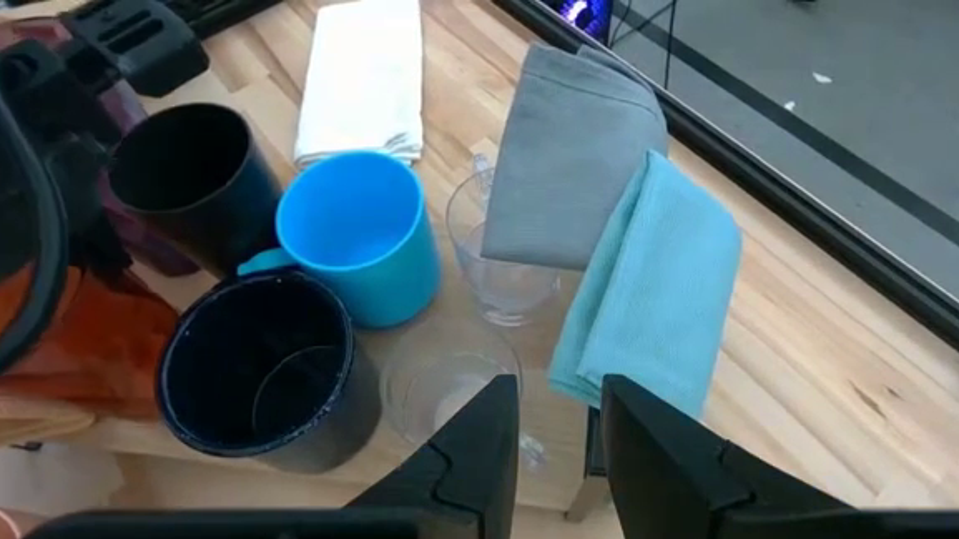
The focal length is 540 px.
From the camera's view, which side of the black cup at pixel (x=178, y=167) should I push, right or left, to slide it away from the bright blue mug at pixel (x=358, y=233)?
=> Right
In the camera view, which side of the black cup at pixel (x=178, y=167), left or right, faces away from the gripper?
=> Left
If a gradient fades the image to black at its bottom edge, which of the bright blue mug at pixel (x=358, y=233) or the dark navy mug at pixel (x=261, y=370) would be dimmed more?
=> The dark navy mug
